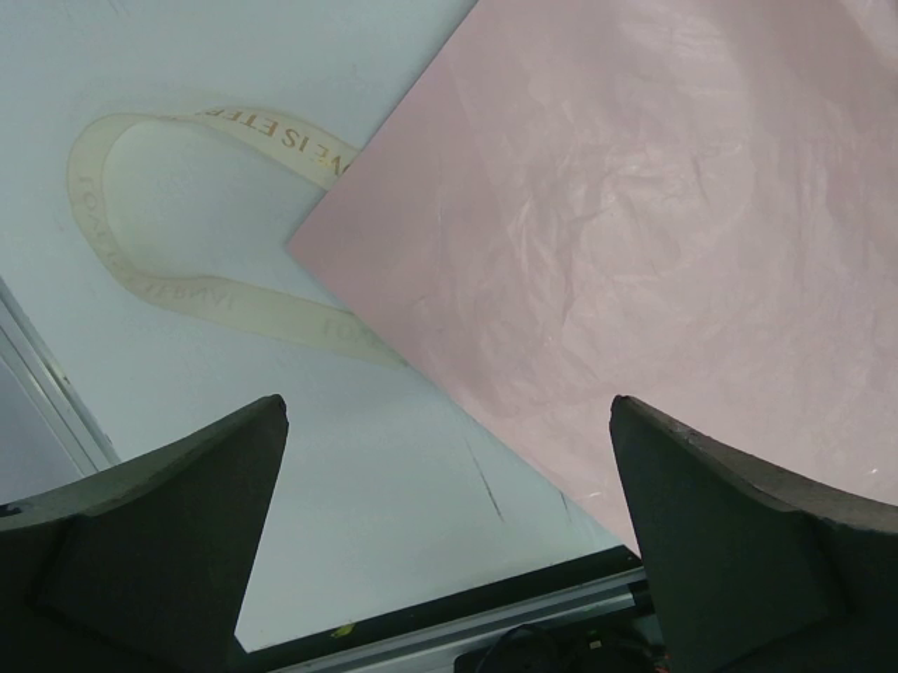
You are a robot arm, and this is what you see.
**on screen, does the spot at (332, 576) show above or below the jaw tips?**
In the camera image, the spot at (332, 576) is below the jaw tips.

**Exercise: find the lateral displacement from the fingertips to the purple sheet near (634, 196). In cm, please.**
About 9.1 cm to the right.

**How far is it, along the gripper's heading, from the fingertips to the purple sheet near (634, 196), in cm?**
14.7 cm along the approach axis.

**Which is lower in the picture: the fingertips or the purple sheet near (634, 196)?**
In the picture, the fingertips appear lower than the purple sheet near (634, 196).

